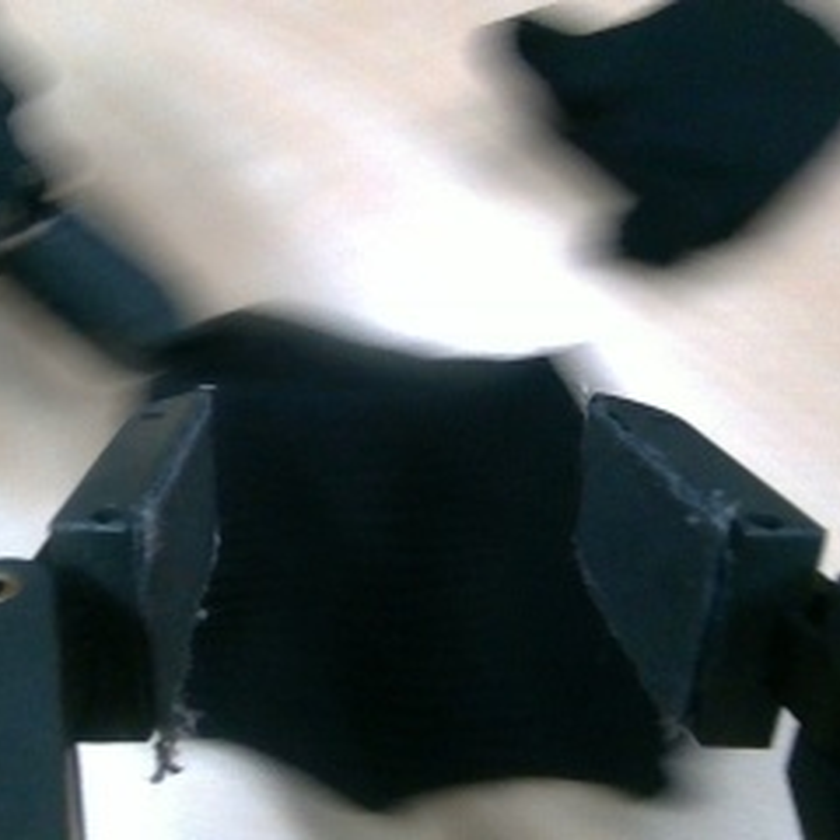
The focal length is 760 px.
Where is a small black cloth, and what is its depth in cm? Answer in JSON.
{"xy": [411, 666], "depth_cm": 15.6}
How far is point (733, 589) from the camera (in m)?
0.072
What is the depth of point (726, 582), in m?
0.072
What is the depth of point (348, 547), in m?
0.171
